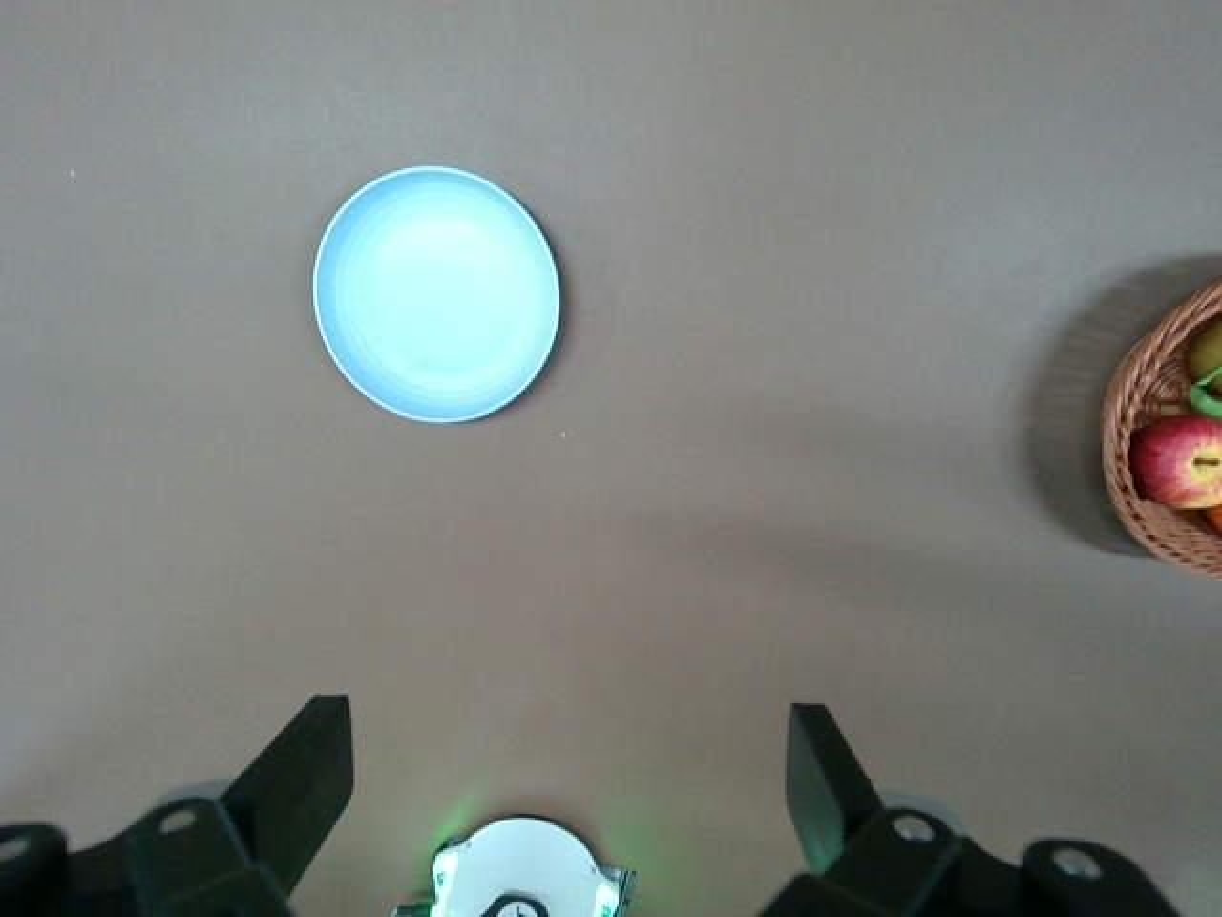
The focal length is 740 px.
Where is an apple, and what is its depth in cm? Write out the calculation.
Location: (1177, 449)
Endpoints: (1176, 417), (1176, 507)
Size in pixels = 507 - 417 = 90 px
Actual size ≈ 6.7 cm
Depth = focal length × actual size / size in pixels = 740 × 6.7 / 90 = 55.1 cm
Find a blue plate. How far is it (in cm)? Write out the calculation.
Location: (434, 268)
Endpoints: (436, 167), (436, 421)
Size in pixels = 421 - 167 = 254 px
Actual size ≈ 19.9 cm
Depth = focal length × actual size / size in pixels = 740 × 19.9 / 254 = 58.0 cm
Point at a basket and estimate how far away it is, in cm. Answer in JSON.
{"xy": [1152, 383], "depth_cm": 57.6}
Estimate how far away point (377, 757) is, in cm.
72.3
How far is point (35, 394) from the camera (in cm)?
65.0
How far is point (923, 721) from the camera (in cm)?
68.1
